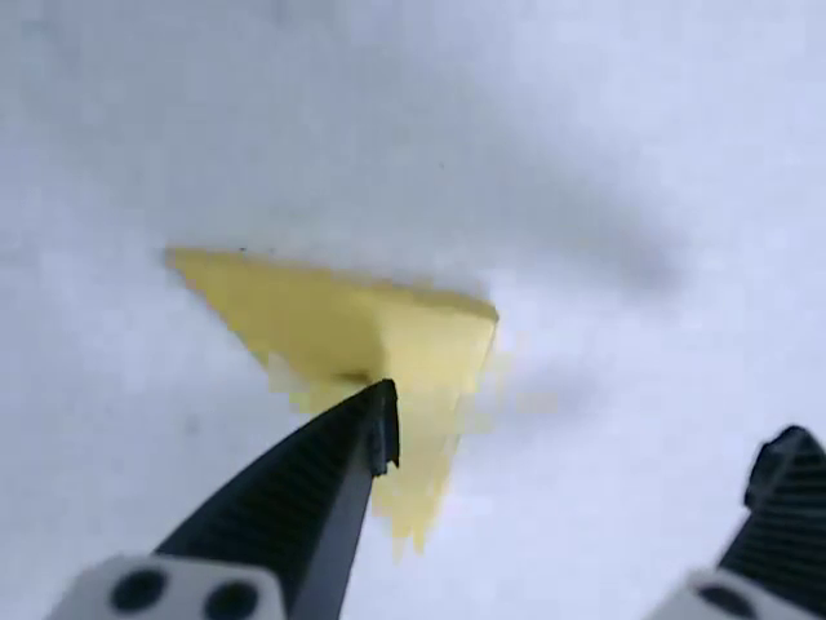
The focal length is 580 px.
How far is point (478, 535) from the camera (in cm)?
16.9
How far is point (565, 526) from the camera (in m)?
0.171
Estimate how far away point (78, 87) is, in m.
0.115
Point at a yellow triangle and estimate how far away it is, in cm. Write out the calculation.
Position in the image: (337, 323)
Edges: (291, 402), (434, 287)
Span in pixels = sqrt((434 - 291)^2 + (402 - 287)^2) = 184 px
Real span ≈ 4.7 cm
Depth = focal length * real span / span in pixels = 580 * 4.7 / 184 = 14.8 cm
